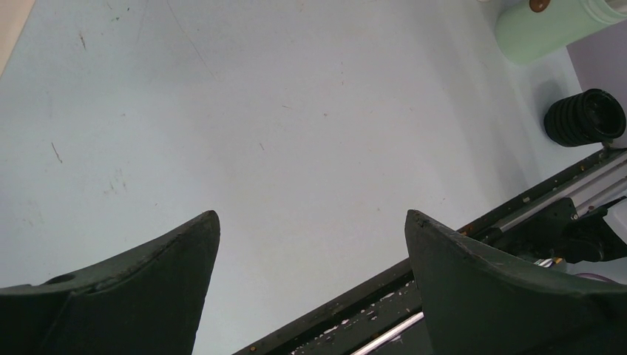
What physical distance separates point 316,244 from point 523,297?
1.291 ft

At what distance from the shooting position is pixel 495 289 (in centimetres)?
7.5

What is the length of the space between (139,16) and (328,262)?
413 mm

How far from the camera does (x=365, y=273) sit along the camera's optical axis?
18.41 inches

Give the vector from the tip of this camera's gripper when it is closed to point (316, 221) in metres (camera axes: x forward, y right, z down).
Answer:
(0.303, 0.004, 0.043)

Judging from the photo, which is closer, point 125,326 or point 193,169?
point 125,326

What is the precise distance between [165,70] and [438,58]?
16.65 inches

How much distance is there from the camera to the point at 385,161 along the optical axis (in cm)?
48.9

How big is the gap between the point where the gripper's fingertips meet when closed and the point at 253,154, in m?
0.30

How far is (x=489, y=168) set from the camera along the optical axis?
0.54 m

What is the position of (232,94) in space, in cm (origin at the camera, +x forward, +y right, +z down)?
(43.2, -11.3, -11.5)

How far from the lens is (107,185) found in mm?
383

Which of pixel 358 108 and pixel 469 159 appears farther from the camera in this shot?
pixel 469 159

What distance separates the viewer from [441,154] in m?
0.52

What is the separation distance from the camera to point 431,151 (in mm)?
513

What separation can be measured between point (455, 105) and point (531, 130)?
0.17 metres

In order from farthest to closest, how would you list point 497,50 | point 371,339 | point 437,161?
1. point 497,50
2. point 437,161
3. point 371,339

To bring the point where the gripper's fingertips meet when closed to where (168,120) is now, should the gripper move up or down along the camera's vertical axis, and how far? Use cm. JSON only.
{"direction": "up", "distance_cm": 9.2}

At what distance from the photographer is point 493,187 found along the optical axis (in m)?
0.54

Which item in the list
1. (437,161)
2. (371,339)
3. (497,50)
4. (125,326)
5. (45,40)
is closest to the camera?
(125,326)

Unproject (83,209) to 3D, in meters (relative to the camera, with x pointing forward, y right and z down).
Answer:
(0.374, -0.276, 0.037)

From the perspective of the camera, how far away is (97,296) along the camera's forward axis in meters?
0.07

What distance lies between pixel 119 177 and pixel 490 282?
1.380 feet

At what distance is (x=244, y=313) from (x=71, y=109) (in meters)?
0.33

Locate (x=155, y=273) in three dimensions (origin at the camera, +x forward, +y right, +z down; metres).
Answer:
(0.089, -0.045, 0.027)

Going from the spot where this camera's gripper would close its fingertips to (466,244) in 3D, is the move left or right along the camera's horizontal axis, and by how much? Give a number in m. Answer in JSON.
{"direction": "right", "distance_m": 0.049}

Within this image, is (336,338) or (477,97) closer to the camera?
(336,338)
